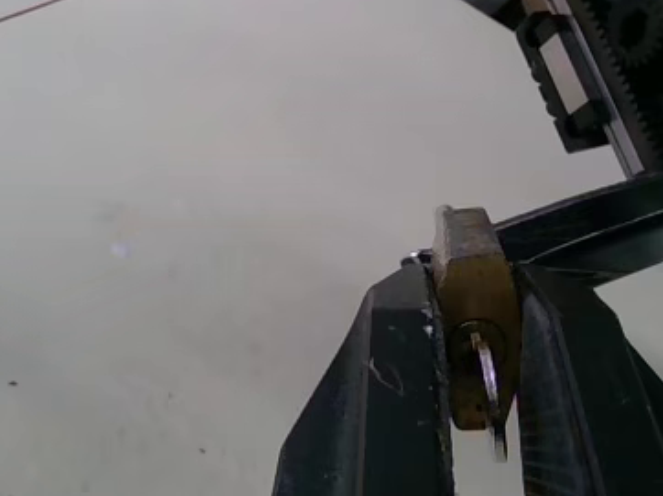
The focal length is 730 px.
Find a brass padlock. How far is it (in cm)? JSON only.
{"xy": [467, 313], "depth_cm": 9.3}
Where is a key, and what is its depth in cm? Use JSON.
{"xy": [491, 377], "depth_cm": 8.8}
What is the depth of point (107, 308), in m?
0.210
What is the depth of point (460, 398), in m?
0.092
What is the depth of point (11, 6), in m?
0.297
